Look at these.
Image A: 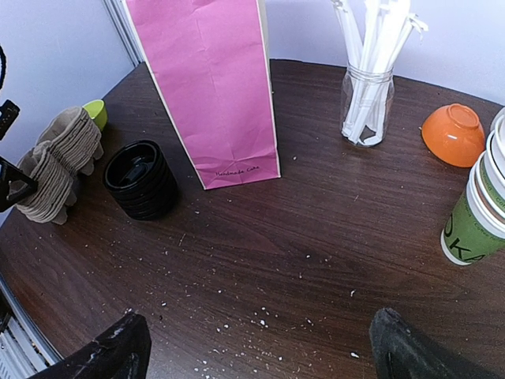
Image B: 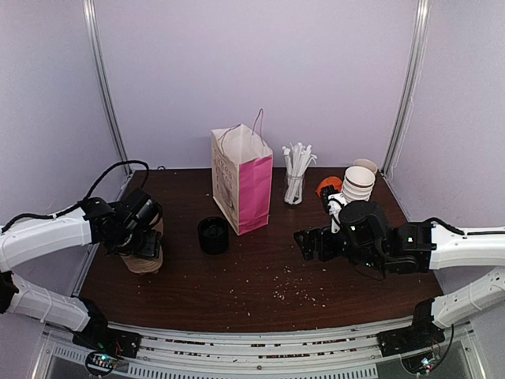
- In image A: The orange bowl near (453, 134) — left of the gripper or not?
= no
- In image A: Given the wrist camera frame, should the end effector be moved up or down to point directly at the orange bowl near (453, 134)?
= up
